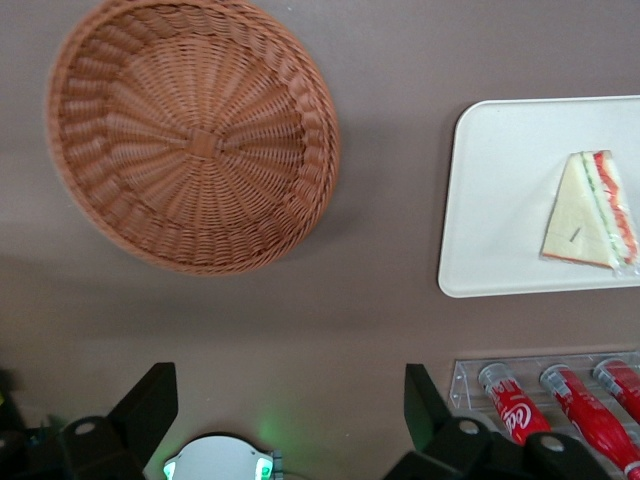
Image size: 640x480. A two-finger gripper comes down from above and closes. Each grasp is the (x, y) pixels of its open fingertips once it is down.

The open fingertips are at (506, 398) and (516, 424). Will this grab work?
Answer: Yes

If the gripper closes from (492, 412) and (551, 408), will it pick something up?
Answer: Yes

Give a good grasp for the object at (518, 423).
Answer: [[494, 417], [547, 405]]

